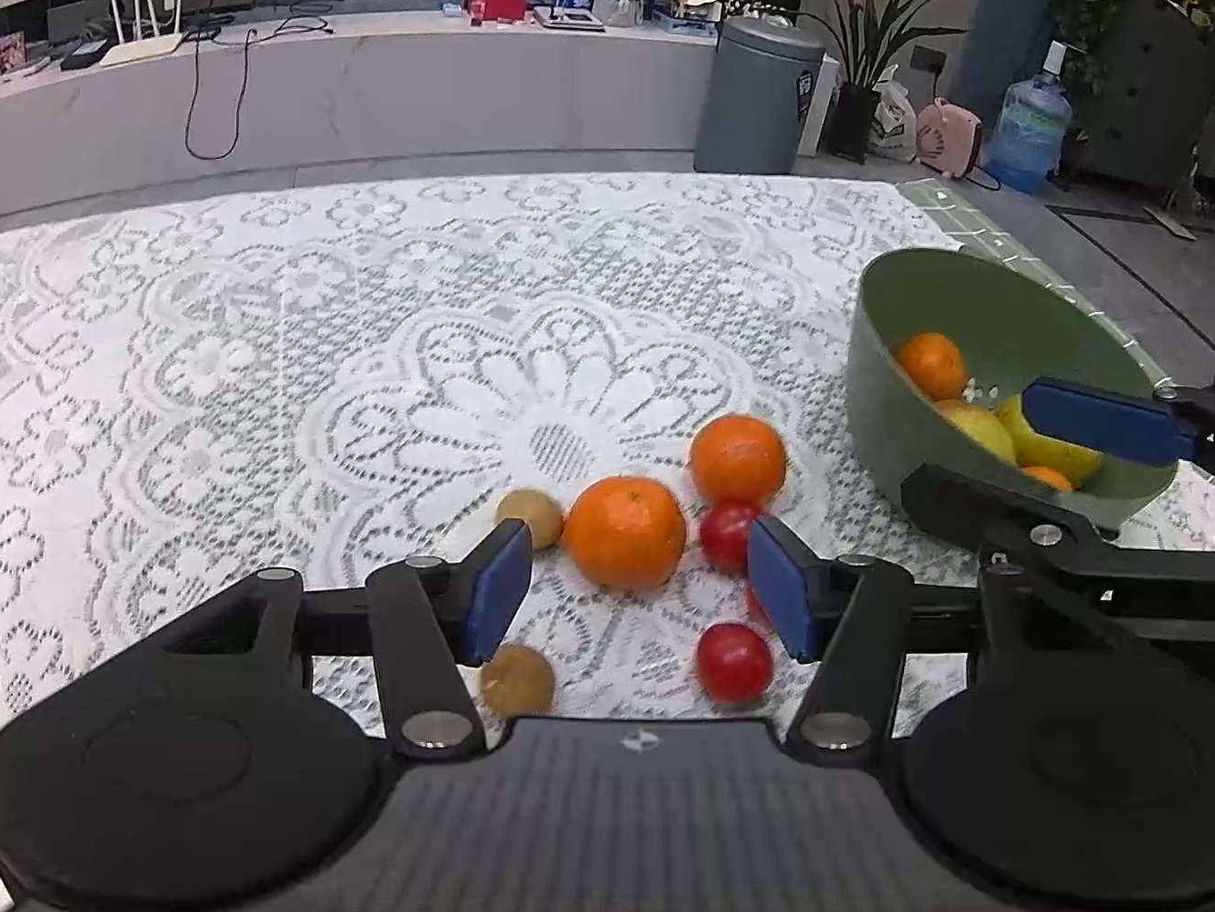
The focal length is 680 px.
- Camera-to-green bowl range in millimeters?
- 378 millimetres
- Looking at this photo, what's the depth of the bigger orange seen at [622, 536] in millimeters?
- 243 millimetres
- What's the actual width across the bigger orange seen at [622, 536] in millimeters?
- 46 millimetres
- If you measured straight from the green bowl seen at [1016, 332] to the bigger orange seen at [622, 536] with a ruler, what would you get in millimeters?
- 290 millimetres
